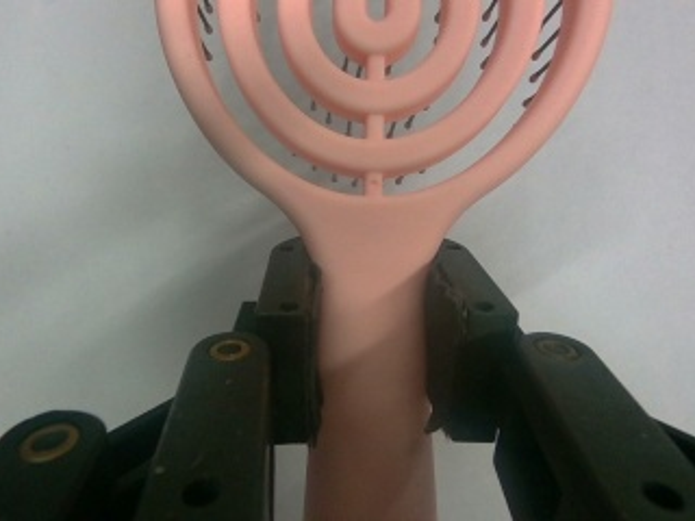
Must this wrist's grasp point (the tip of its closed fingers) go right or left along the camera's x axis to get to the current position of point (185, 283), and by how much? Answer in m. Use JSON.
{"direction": "left", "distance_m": 0.054}

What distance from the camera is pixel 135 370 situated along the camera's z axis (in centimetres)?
14.1

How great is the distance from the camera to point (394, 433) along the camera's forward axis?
0.080 meters

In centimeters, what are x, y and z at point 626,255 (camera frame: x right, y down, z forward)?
(8.4, -0.2, 14.7)

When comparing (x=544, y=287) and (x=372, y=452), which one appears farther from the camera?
(x=544, y=287)

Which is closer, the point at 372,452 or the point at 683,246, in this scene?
the point at 372,452

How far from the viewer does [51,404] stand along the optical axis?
13.9 centimetres

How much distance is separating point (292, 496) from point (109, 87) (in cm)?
14.2

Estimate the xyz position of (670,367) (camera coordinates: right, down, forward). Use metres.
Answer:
(0.094, 0.032, 0.143)

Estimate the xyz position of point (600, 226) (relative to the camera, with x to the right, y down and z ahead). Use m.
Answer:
(0.077, -0.010, 0.148)

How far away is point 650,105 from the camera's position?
0.153 meters

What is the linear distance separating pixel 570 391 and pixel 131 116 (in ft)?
0.487

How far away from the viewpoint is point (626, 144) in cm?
15.1

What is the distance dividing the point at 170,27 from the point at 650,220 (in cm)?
14.5

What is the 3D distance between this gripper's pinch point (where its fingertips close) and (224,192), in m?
0.062

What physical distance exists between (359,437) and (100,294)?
0.340 ft

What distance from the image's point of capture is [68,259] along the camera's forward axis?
0.475ft

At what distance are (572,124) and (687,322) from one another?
68mm

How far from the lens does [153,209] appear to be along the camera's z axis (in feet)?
0.483

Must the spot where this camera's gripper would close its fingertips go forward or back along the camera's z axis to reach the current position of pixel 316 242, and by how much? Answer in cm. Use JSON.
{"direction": "back", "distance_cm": 3.8}

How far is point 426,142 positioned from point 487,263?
0.270ft

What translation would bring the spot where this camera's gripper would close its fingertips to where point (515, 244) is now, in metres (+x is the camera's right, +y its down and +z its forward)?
(0.048, -0.013, 0.033)

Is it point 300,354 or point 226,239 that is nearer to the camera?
point 300,354

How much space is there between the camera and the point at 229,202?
0.148m

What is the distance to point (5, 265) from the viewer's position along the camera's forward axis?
144 millimetres
